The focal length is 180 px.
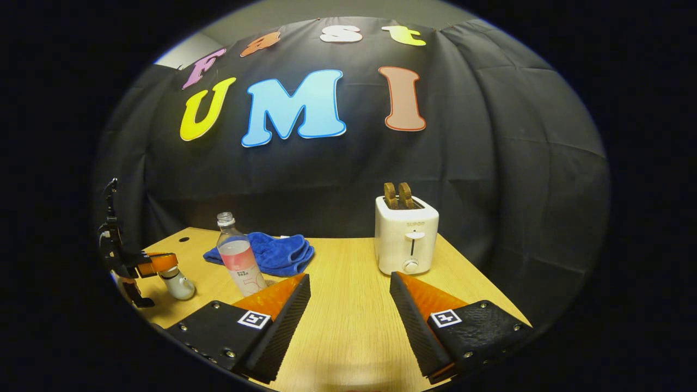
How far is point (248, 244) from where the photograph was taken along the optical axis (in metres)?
0.25

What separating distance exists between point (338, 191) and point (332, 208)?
67mm

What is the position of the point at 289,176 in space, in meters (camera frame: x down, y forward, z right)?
(-0.089, 0.529, -0.193)

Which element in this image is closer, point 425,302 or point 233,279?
point 425,302

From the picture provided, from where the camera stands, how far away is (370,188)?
0.55 m

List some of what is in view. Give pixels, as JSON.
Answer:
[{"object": "water bottle", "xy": [237, 256]}, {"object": "teapot", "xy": [178, 284]}]

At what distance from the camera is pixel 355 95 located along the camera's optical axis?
1.526 feet

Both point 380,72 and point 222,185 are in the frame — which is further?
point 222,185

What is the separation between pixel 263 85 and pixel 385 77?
436 millimetres

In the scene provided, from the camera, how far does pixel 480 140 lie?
1.623ft

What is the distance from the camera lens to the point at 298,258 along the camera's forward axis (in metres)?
0.40

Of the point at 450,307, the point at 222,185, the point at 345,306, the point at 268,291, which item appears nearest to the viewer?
the point at 450,307

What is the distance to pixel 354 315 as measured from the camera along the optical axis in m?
0.24

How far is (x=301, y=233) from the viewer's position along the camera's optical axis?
0.59 m

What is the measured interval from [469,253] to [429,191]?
37.6 centimetres

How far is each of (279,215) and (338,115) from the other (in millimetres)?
426

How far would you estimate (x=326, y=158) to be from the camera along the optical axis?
1.697 ft

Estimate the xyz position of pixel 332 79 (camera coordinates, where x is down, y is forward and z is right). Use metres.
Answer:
(-0.458, 0.447, -0.058)
